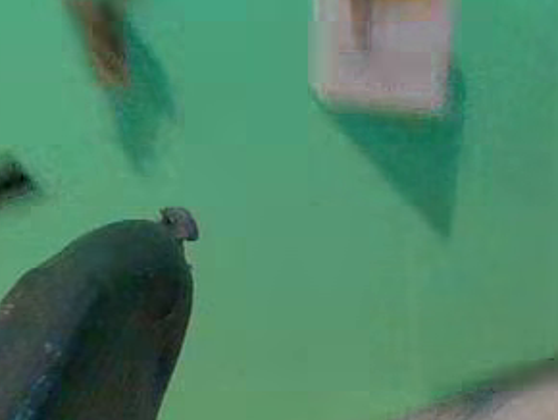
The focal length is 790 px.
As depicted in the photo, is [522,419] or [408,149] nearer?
[408,149]

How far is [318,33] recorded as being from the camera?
29.3 cm

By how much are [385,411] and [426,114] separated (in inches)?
6.53

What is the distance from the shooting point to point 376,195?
0.34m

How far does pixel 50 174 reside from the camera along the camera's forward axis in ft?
0.99

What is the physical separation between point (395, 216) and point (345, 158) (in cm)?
4.0

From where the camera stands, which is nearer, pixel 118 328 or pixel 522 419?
pixel 118 328

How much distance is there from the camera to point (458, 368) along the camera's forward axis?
1.330ft

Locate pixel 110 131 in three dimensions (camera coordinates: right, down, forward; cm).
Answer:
(-6.1, -2.9, 29.8)

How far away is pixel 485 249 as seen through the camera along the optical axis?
367 millimetres

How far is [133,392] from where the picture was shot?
8.4 centimetres

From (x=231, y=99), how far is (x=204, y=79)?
1.3cm

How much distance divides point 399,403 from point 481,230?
0.350 ft

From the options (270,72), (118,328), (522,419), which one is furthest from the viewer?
(522,419)

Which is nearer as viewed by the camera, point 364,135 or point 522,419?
point 364,135

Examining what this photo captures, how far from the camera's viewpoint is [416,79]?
300 millimetres

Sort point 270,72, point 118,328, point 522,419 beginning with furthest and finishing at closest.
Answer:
point 522,419 → point 270,72 → point 118,328

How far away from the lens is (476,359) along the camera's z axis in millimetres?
405

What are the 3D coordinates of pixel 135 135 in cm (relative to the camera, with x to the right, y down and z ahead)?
(-5.3, -2.8, 30.1)

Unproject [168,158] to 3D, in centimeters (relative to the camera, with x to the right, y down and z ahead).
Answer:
(-4.2, -2.0, 30.8)

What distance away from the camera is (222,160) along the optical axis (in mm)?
311

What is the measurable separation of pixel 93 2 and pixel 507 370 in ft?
0.92

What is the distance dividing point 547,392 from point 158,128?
0.895 ft
